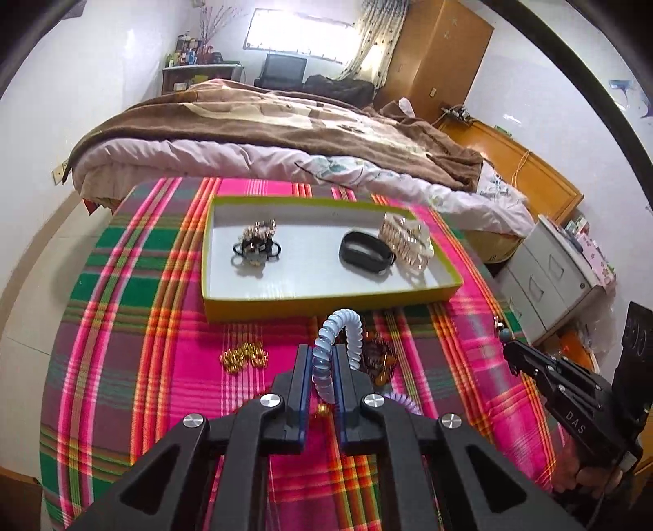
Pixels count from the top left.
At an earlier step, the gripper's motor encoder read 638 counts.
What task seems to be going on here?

Hair accessories seem to be getting picked up from the table and put in a shallow tray.

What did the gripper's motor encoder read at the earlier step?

The motor encoder read 638 counts.

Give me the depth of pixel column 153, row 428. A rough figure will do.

124 millimeters

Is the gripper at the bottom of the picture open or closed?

Nearly closed

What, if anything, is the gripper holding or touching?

The gripper is holding a pale, spiral coil hair tie between its jaws.

